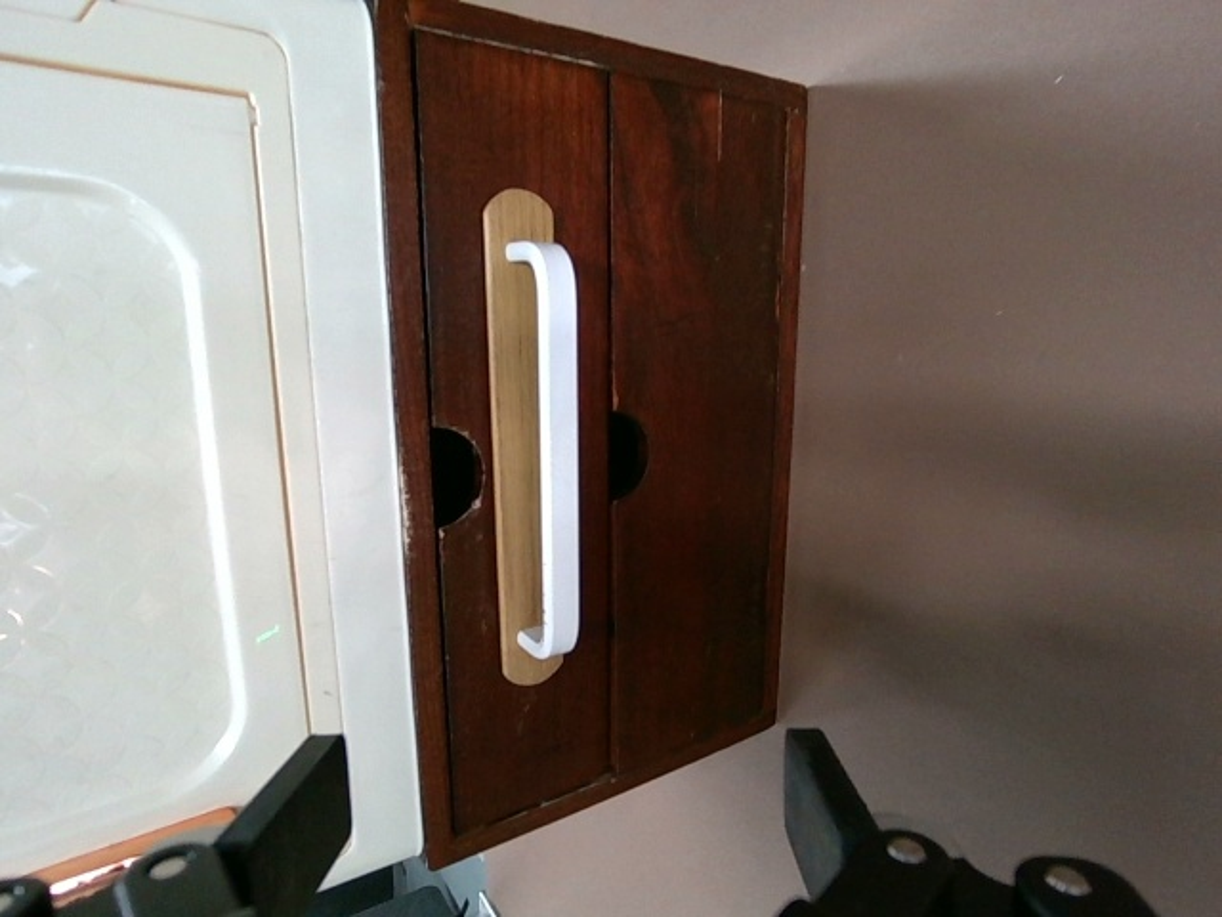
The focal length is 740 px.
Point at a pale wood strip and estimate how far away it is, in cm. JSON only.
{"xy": [508, 440], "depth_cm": 30.0}
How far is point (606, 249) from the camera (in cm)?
31.1
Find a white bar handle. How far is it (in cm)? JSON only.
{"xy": [548, 447], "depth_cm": 27.7}
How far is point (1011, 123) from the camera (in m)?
0.27
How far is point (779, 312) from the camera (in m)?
0.37
